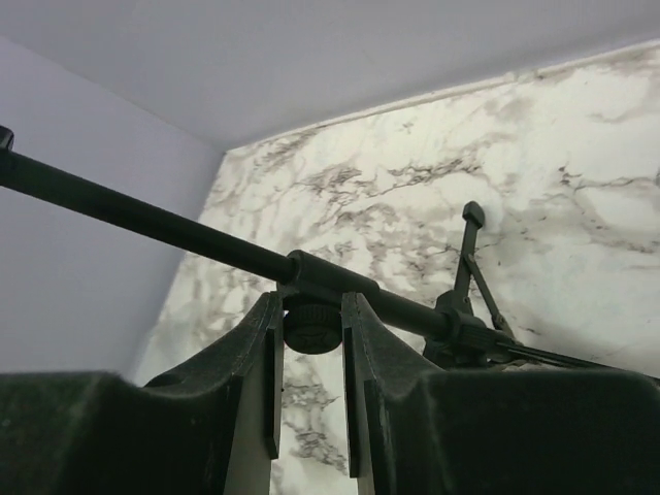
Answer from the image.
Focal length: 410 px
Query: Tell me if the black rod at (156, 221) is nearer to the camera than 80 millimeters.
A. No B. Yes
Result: A
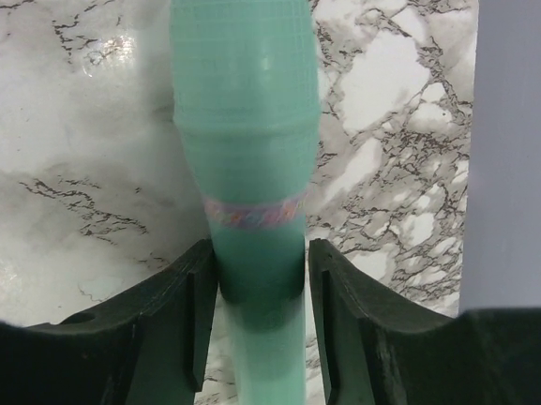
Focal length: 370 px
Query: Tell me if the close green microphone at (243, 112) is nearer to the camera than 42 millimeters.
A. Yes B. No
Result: B
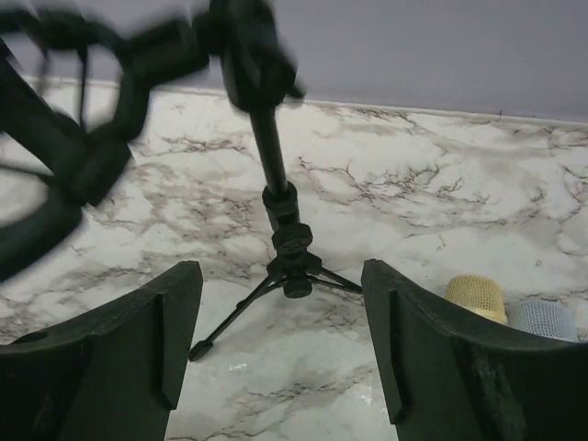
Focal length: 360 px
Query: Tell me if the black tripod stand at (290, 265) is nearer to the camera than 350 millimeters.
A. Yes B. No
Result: A
